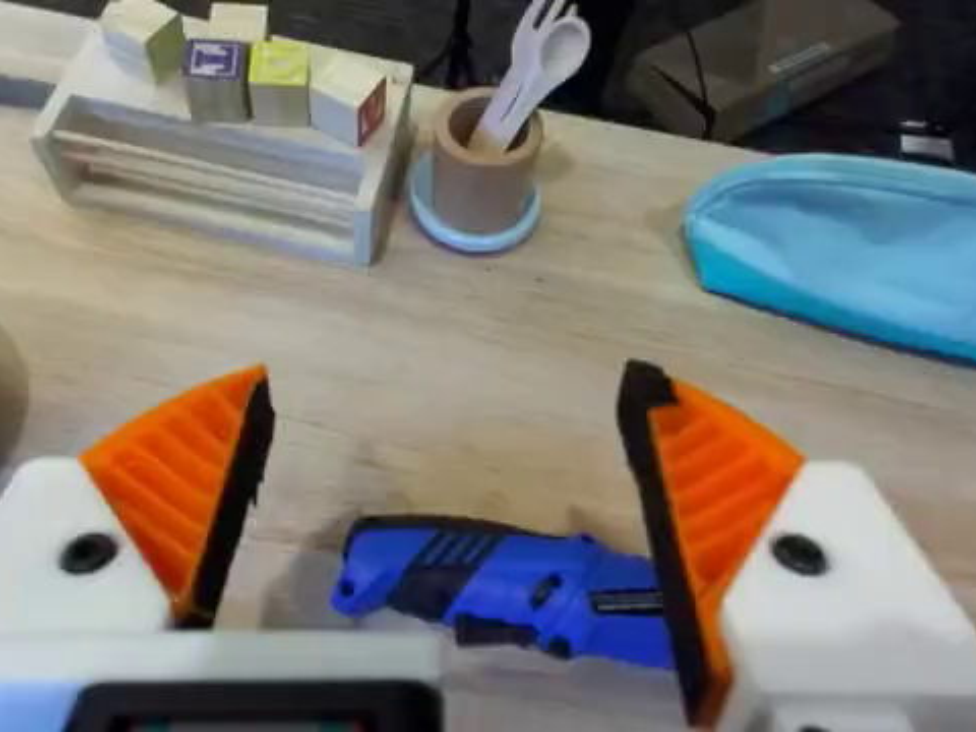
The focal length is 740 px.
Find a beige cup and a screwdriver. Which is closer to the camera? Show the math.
Beige cup: at (480, 167), depth ≈ 38.4 cm
Screwdriver: at (501, 586), depth ≈ 30.9 cm
Comparison: 30.9 < 38.4
Closer to the camera: screwdriver
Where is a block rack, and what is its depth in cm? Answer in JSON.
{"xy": [226, 123], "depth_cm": 40.0}
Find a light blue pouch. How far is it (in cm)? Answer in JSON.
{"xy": [877, 234], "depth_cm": 39.1}
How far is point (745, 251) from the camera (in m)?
0.416
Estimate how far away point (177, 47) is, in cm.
40.4
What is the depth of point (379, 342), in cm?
40.6
